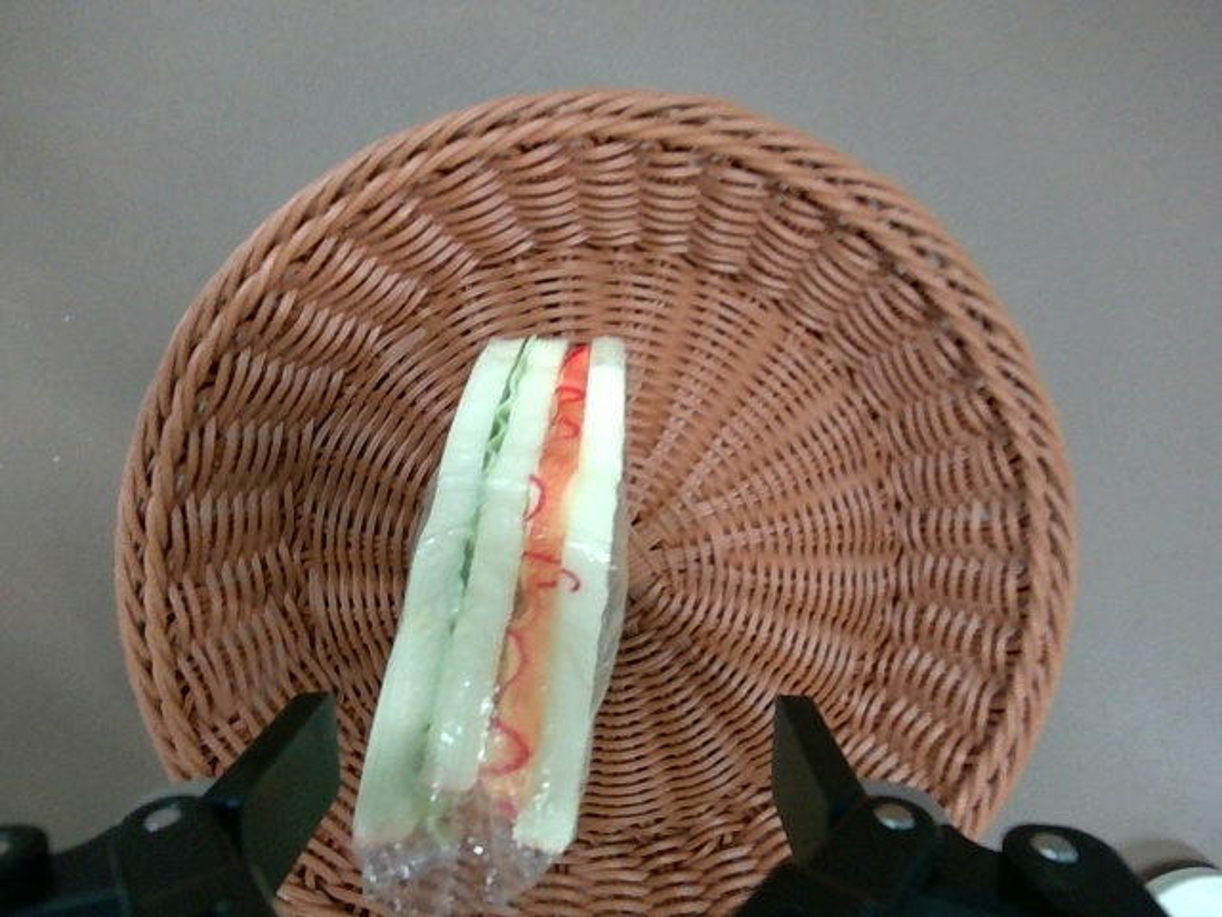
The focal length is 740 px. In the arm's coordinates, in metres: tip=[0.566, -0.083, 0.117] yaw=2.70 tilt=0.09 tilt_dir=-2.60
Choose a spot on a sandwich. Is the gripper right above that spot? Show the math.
Sandwich: pixel (505, 610)
Spot straight below the gripper: (561, 699)
Offset right in the image ≈ -0.013 m
Offset up in the image ≈ 0.020 m
Image right, in the arm's axes = (cos(yaw), sin(yaw)) = (cos(2.70), sin(2.70)) = (-0.904, 0.427)
Image up, in the arm's axes = (-sin(yaw), cos(yaw)) = (-0.427, -0.904)
Move = offset right * image right + offset up * image up = -0.013 * (-0.904, 0.427) + 0.020 * (-0.427, -0.904) = (0.003, -0.024) m
Goal = tip + move = (0.566, -0.083) + (0.003, -0.024) = (0.569, -0.107) m
Length of the move = sqrt(0.003^2 + (-0.024)^2) = 0.024 m
Lined up (within 0.02 m)? 0.024 >= 0.02, so no
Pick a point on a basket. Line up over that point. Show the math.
Basket: pixel (841, 419)
Spot straight below the gripper: (561, 699)
Offset right in the image ≈ 0.100 m
Offset up in the image ≈ 0.060 m
Image right, in the arm's axes = (cos(yaw), sin(yaw)) = (cos(2.70), sin(2.70)) = (-0.904, 0.427)
Image up, in the arm's axes = (-sin(yaw), cos(yaw)) = (-0.427, -0.904)
Move = offset right * image right + offset up * image up = 0.100 * (-0.904, 0.427) + 0.060 * (-0.427, -0.904) = (-0.116, -0.012) m
Goal = tip + move = (0.566, -0.083) + (-0.116, -0.012) = (0.450, -0.095) m
Length of the move = sqrt((-0.116)^2 + (-0.012)^2) = 0.117 m
Lined up already (within 0.02 m)? 0.117 >= 0.02, so no
